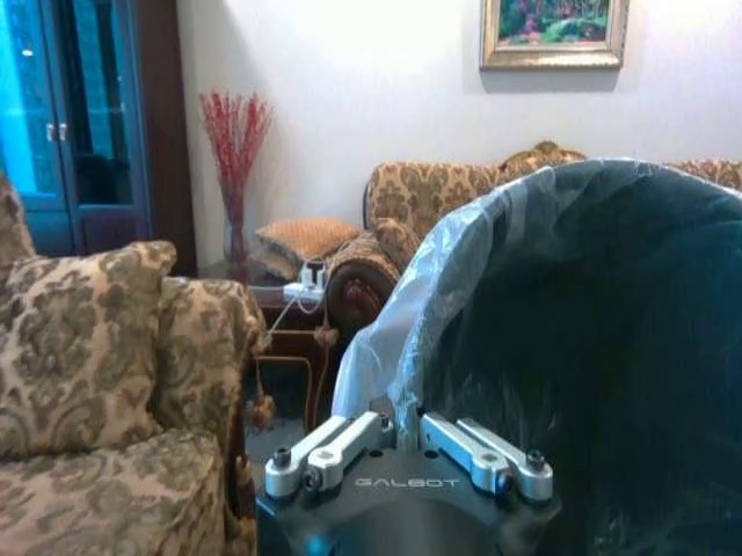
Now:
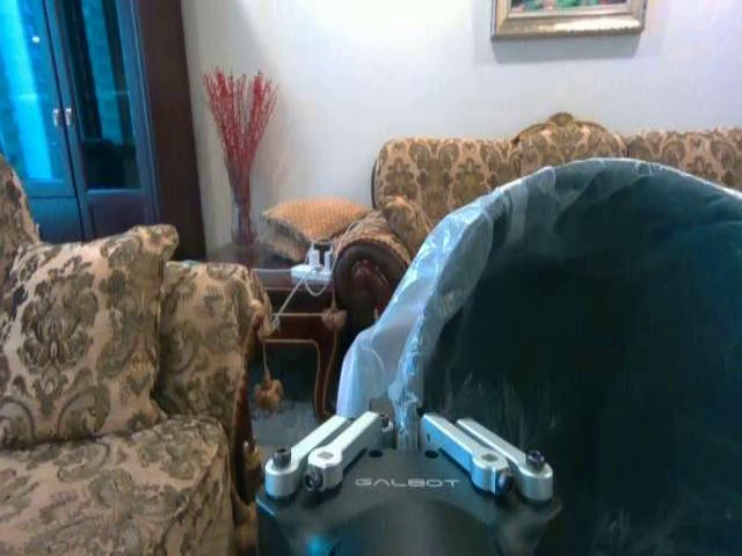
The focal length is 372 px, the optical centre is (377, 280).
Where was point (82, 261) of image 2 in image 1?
[81, 275]
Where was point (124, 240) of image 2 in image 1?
[123, 255]
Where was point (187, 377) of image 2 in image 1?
[182, 390]
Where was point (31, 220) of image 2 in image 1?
[28, 234]
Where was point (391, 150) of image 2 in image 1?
[382, 172]
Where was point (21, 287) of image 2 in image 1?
[18, 300]
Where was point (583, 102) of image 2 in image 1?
[567, 132]
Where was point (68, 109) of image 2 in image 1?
[63, 124]
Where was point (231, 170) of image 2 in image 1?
[225, 189]
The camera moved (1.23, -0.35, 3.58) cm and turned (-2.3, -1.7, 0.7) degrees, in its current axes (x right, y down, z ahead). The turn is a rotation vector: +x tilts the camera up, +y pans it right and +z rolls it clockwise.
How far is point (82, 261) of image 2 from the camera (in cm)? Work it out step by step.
Match in image 1: (81, 275)
Lens distortion: small
Without the rotation = (81, 275) rotated by (2.3, 1.7, -0.7) degrees = (98, 264)
Disparity in x = 98 − 82 = 16 px
Pixels from centre = 98 − 377 = -279 px
Depth = (focal length × move right − pixels from centre × move ahead) ÷ disparity = (372 × 1.23 − (-279) × 3.58) ÷ 16 = (457.56 − (-998.82)) ÷ 16 = 1456.38 ÷ 16 = 91.0 cm
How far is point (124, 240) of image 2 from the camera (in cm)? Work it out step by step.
Match in image 1: (123, 255)
Lens distortion: small, but non-square pixels can throw off triangulation
Depth ≈ 94.1 cm
